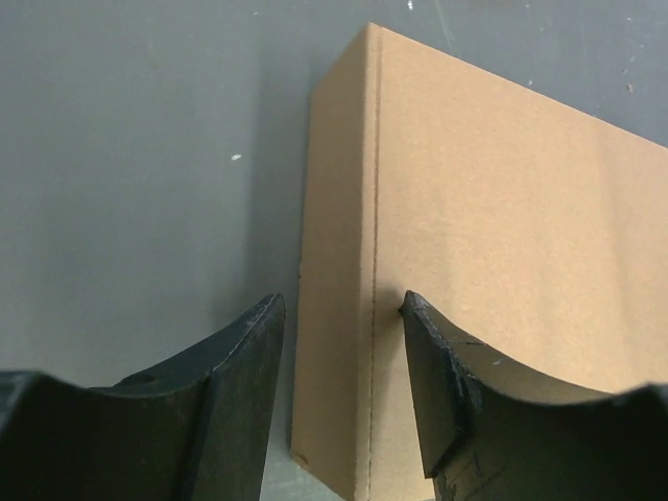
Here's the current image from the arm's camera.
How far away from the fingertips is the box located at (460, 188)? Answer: 74 mm.
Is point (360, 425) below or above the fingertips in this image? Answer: Below.
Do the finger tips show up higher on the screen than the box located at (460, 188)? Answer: No.
